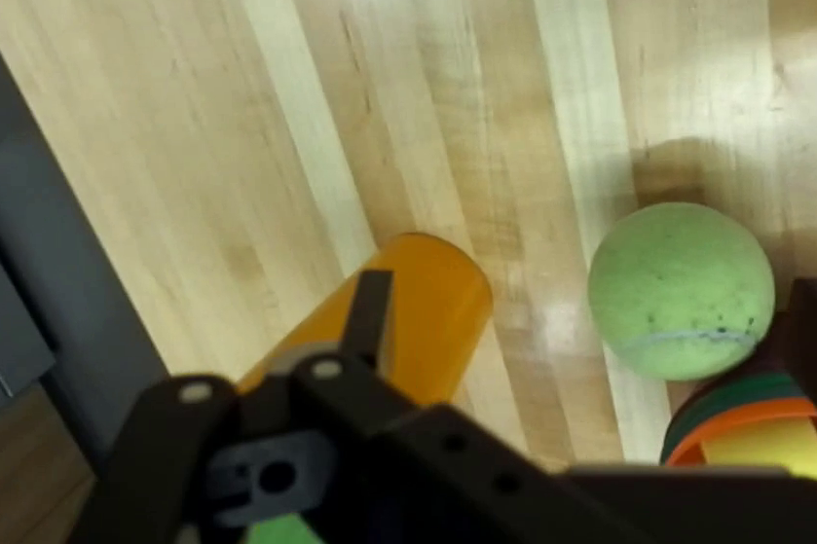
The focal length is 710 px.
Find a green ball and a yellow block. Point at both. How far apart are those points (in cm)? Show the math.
Green ball: at (681, 276), depth: about 23.7 cm
Yellow block: at (776, 442), depth: about 24.7 cm
Offset in the image plane: about 6.8 cm
Depth offset = 24.7 - 23.7 = 1.0 cm
Distance = sqrt(offset in the image plane^2 + depth offset^2) = sqrt(6.8^2 + 1.0^2) = 6.9 cm
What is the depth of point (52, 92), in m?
0.390
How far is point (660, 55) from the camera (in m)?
0.253
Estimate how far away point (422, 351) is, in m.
0.280
